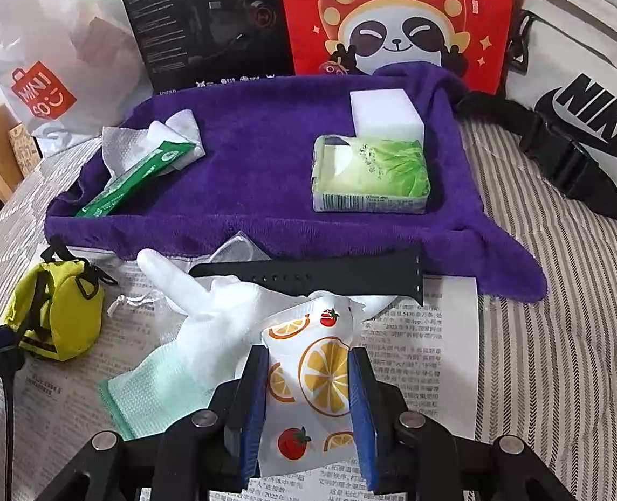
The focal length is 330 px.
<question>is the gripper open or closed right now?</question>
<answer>closed on something</answer>
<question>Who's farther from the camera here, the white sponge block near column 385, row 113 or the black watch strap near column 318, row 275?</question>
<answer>the white sponge block</answer>
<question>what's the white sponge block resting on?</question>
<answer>the purple towel</answer>
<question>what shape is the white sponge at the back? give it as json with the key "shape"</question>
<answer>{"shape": "rectangular block"}</answer>
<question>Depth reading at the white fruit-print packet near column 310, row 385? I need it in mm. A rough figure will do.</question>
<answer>about 109 millimeters</answer>
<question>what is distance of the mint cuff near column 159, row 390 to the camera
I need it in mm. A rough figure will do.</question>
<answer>about 135 millimeters</answer>
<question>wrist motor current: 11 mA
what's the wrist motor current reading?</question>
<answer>the wrist motor current is 11 mA.</answer>
